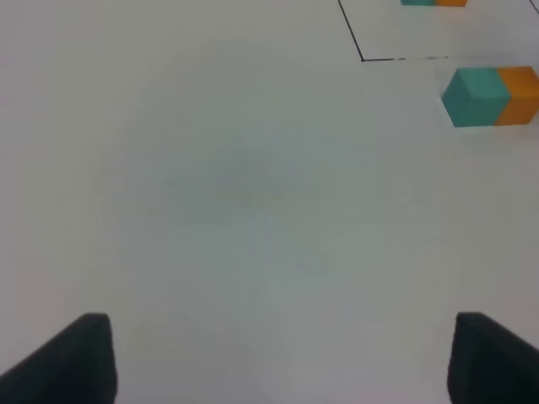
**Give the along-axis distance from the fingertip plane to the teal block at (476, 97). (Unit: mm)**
366mm

